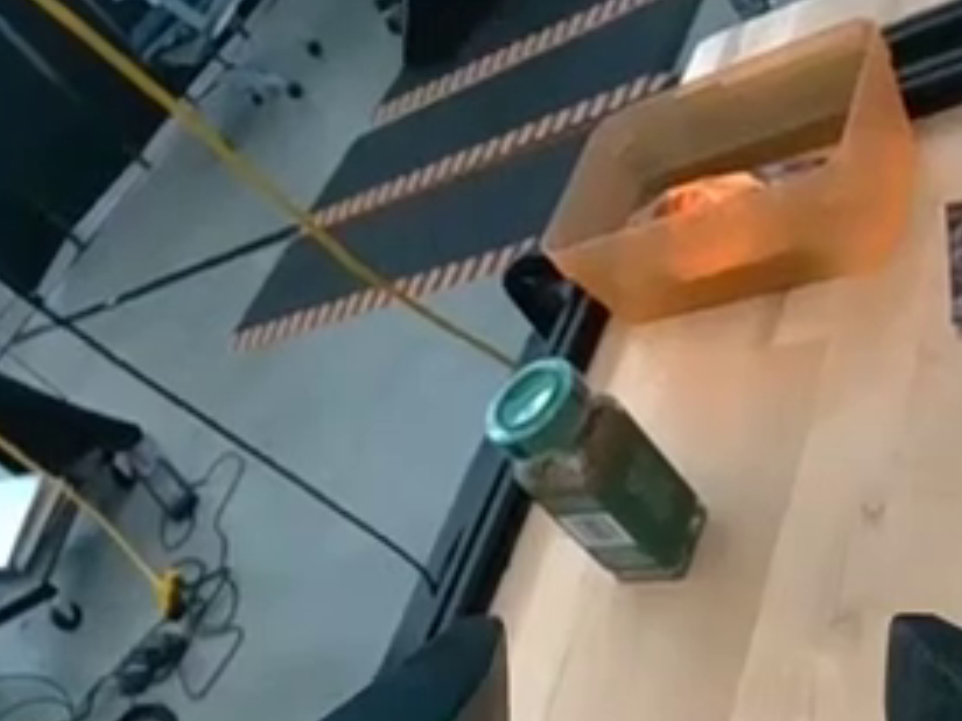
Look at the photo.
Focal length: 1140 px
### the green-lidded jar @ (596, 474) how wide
Approximately 5.1 cm

